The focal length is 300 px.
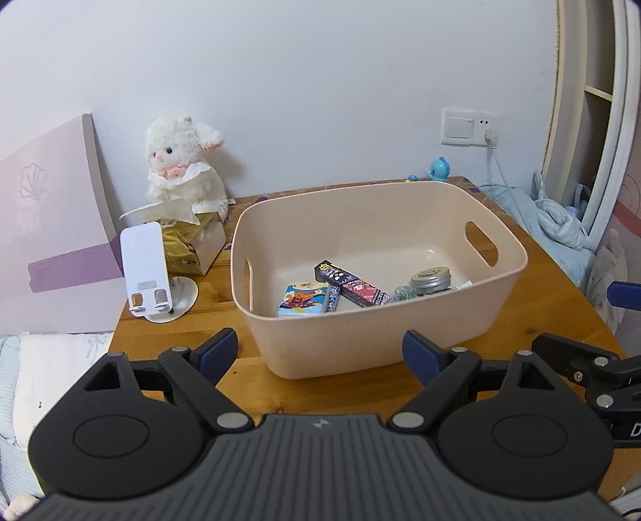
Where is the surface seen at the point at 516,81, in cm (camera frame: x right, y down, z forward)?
(49.7, -46.0, 53.8)

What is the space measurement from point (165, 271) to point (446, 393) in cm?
35.9

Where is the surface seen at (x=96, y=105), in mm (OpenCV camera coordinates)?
(-485, -336, 439)

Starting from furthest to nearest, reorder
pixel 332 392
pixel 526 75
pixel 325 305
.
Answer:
1. pixel 526 75
2. pixel 325 305
3. pixel 332 392

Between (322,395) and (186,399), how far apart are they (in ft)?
0.795

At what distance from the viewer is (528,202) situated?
636 millimetres

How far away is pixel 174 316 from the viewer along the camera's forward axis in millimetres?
379

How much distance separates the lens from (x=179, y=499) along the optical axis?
0.034 m

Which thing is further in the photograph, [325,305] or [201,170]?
[201,170]

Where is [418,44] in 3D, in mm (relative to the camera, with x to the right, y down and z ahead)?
(203, -456, 483)

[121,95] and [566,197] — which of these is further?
[566,197]

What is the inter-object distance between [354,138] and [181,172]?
362 millimetres

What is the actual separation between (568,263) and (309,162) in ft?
2.115

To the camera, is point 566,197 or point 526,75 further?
point 566,197

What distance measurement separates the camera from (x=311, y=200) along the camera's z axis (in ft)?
1.245

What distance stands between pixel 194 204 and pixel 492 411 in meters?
0.549

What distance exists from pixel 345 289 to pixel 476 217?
0.196 m

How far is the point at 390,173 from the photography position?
669mm

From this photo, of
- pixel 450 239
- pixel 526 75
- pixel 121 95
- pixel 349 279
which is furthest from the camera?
pixel 526 75

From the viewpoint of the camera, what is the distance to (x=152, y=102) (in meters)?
0.476

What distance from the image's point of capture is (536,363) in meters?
0.076

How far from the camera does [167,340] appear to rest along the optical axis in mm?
349

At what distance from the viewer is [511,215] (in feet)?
2.089
